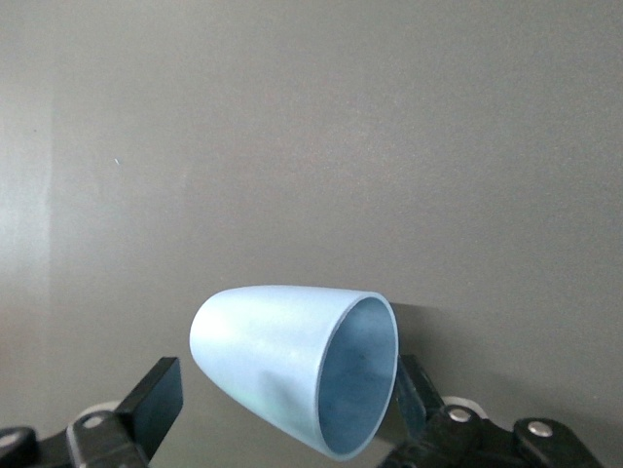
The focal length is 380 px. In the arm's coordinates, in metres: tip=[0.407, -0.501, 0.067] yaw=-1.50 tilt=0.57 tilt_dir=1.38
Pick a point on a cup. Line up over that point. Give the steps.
Cup: at (292, 366)
Where the gripper would land: (290, 381)
Offset right in the picture ≈ 0.002 m
Offset up in the picture ≈ 0.007 m
Picture right, in the arm's axes = (cos(yaw), sin(yaw)) = (cos(-1.50), sin(-1.50)) = (0.071, -0.997)
Picture up, in the arm's axes = (-sin(yaw), cos(yaw)) = (0.997, 0.071)
Move = offset right × picture right + offset up × picture up = 0.002 × (0.071, -0.997) + 0.007 × (0.997, 0.071) = (0.007, -0.001) m
New position = tip + move = (0.407, -0.501) + (0.007, -0.001) = (0.414, -0.502) m
Length of the move = √(0.007² + (-0.001)²) = 0.007 m
Already lined up (within 0.02 m)? 0.007 < 0.02, so yes
